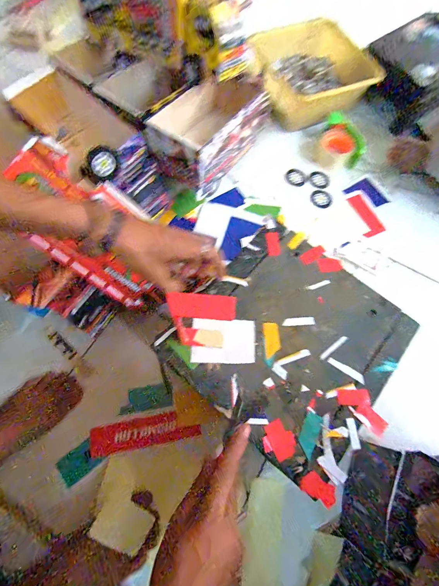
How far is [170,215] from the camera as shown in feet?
2.077

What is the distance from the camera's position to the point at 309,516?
1.678 ft

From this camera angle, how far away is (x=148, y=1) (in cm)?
51.9

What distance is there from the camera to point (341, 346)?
39.6 centimetres

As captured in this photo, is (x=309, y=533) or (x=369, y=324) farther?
(x=309, y=533)

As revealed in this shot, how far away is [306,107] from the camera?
2.380 ft

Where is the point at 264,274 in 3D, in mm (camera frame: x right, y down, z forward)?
(67, -28, 431)

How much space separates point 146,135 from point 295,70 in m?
0.544

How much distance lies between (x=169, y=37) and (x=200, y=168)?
0.255m

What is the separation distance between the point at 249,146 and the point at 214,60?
20.9cm

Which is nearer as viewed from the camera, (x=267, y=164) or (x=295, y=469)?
(x=295, y=469)

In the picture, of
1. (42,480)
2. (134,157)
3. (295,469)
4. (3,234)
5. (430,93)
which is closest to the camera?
(295,469)

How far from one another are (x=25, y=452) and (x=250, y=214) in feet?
2.115

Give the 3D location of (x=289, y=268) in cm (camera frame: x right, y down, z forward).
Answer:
(10.6, -3.6, 43.5)

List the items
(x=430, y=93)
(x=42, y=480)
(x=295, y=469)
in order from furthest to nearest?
(x=430, y=93) → (x=42, y=480) → (x=295, y=469)

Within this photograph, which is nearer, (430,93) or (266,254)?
(266,254)

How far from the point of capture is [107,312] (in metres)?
0.528

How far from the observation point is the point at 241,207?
0.696 meters

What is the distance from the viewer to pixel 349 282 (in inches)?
17.03

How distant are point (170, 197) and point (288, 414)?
1.548 feet

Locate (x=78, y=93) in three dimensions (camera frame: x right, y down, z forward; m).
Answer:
(-0.282, -0.398, 0.576)

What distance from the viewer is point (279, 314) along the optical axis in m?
0.410

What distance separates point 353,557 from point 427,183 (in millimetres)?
788
